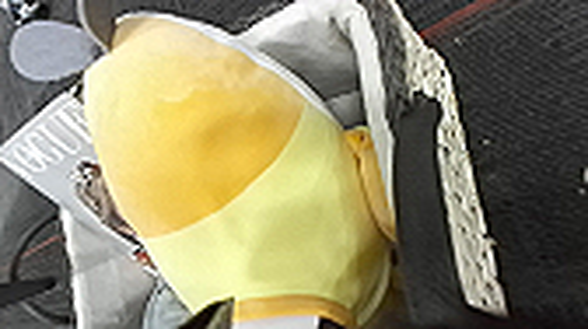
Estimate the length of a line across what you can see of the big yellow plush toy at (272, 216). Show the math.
Real size: about 20.8 cm
Edges: (86, 83), (379, 292)
Size in pixels = sqrt((379 - 86)^2 + (292 - 83)^2) = 360 px
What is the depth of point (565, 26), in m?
0.231
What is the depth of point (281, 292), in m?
0.166
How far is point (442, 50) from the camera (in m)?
0.277
